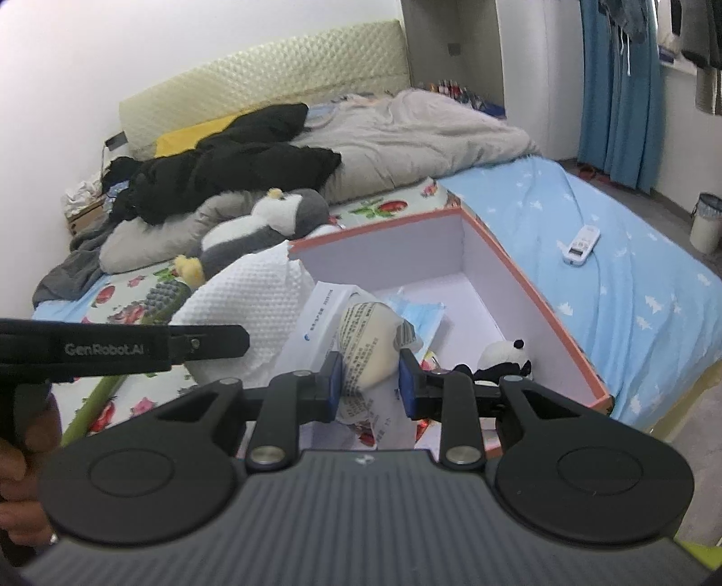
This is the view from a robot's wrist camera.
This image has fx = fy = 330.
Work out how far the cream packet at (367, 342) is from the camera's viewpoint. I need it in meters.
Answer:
Approx. 0.135 meters
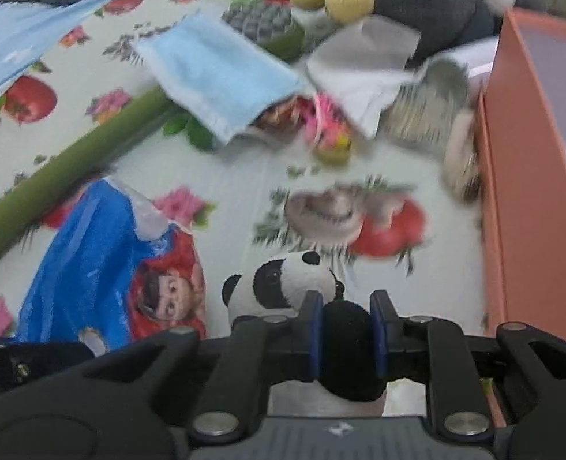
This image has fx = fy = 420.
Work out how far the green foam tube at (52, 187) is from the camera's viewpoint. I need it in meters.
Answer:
Approx. 0.318 meters
